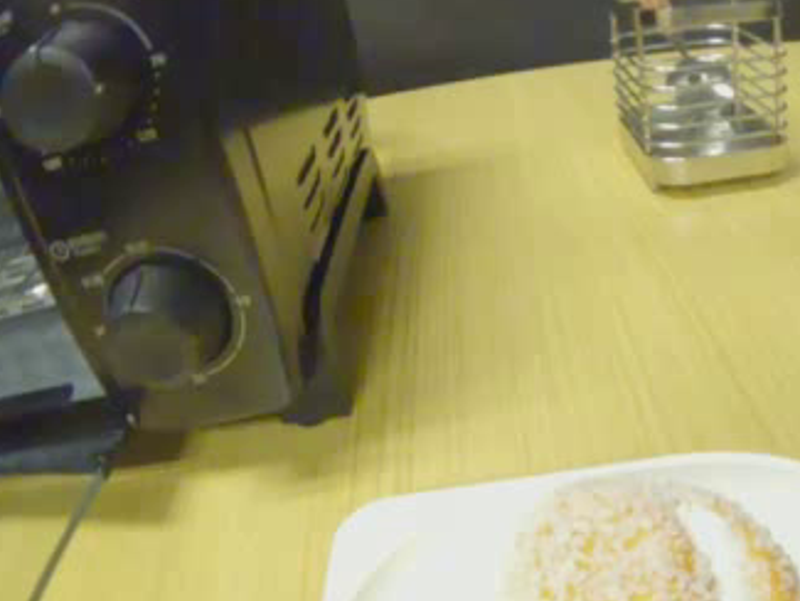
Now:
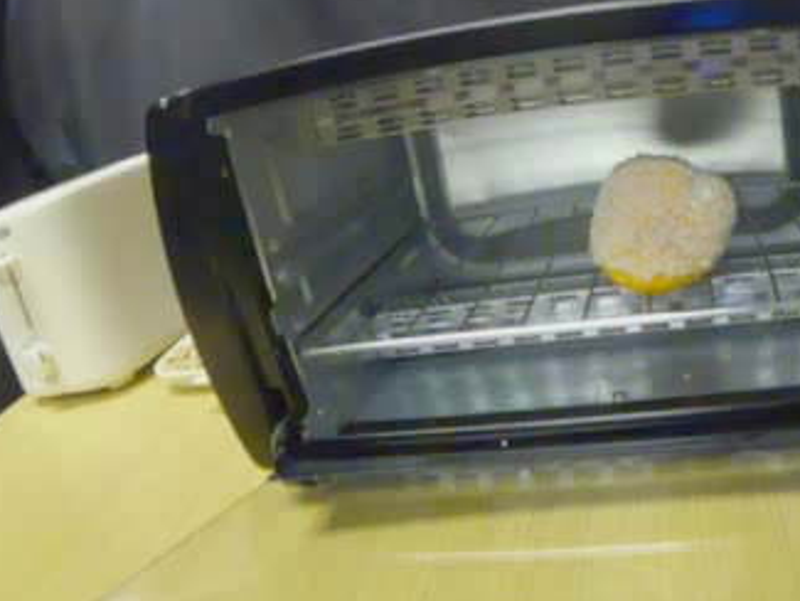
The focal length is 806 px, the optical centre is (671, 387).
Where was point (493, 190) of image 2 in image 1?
out of view
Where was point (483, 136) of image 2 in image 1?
out of view
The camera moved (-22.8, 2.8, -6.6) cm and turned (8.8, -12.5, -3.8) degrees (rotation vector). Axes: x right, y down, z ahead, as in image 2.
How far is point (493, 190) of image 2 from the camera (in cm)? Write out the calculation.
Match in image 1: out of view, so can't triangulate
Depth ≈ 48.2 cm
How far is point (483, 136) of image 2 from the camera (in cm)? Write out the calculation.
Match in image 1: out of view, so can't triangulate
Depth ≈ 46.4 cm
